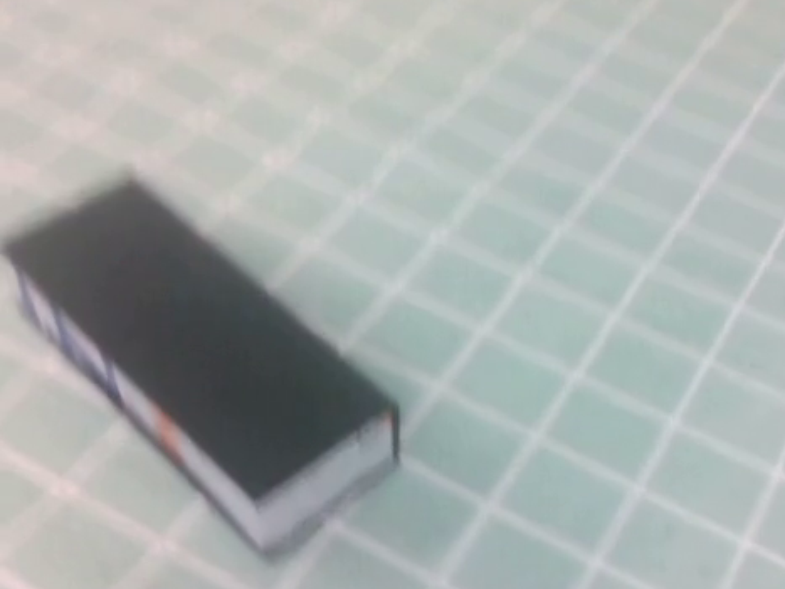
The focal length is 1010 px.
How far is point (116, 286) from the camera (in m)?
0.41
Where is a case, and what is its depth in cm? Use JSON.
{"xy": [194, 360], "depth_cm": 39.5}
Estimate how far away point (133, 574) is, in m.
0.38
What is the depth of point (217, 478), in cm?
37.4
